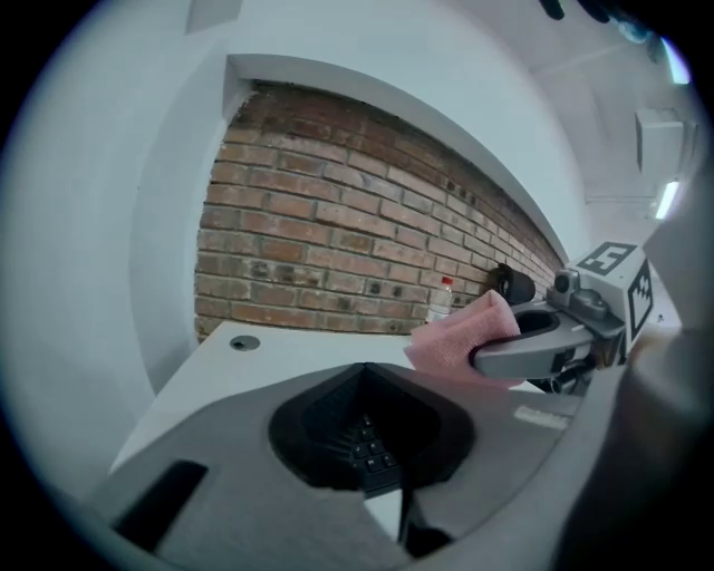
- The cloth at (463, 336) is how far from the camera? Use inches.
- The camera is 4.7 in from the cloth at (463, 336).
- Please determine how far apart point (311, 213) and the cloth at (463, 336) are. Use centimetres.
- That's roughly 42.2 cm.
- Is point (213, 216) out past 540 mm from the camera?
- No
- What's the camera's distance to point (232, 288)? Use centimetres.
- Roughly 37.7 cm from the viewpoint.
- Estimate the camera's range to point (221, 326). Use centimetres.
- About 35.0 cm from the camera.
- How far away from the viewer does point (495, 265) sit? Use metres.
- I'd say 0.682 m.
